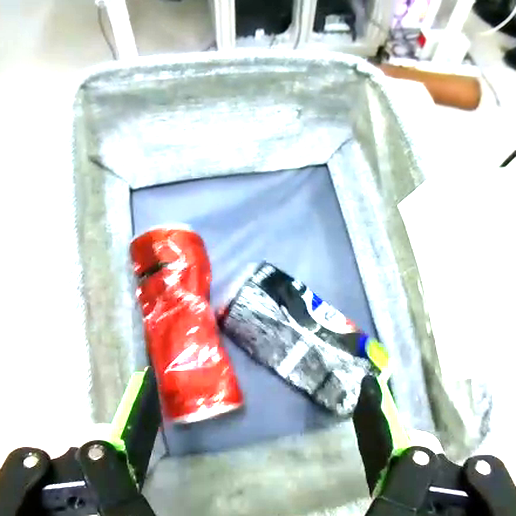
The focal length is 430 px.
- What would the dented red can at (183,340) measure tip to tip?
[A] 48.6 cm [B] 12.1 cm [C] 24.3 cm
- B
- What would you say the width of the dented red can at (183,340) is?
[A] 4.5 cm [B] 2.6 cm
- A
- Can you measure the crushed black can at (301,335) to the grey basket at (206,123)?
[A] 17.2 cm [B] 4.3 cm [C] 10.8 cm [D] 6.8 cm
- A
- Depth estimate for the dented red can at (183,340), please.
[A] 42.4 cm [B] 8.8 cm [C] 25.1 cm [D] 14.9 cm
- C
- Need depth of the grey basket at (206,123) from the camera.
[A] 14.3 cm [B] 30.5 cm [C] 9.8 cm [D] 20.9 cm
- B
